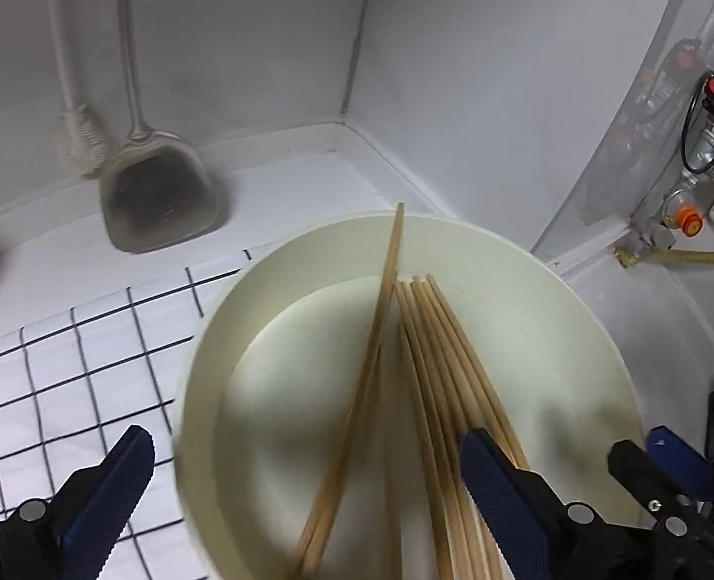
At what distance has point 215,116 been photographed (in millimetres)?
338

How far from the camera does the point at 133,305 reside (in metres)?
0.248

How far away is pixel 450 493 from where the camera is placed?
8.37 inches

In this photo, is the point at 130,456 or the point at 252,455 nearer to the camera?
the point at 130,456

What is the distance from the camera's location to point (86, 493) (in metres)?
0.063

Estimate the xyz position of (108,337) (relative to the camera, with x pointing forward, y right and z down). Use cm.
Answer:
(23.6, -17.5, 3.1)

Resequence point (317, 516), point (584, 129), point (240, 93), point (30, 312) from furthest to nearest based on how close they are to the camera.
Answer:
point (240, 93)
point (30, 312)
point (584, 129)
point (317, 516)

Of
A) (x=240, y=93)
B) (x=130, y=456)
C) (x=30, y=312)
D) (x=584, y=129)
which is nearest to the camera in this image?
(x=130, y=456)

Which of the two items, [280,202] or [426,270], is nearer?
[426,270]

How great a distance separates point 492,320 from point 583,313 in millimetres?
76

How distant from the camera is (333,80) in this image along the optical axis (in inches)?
15.14

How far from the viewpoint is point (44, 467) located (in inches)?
6.94

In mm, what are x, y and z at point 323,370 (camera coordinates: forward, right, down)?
(247, -21, 52)

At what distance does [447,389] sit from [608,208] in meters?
0.264

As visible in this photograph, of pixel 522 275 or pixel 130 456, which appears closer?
pixel 130 456

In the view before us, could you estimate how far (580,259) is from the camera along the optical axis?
1.198 feet

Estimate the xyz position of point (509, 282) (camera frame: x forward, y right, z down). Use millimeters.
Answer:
(292, 120, -8)

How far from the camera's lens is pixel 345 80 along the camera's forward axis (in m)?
0.391

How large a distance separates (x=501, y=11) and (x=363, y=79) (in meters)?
0.190

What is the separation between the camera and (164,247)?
0.308 metres

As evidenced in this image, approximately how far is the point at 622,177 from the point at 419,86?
0.663 feet

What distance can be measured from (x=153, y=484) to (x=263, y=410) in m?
0.087

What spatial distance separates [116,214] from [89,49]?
5.68 inches
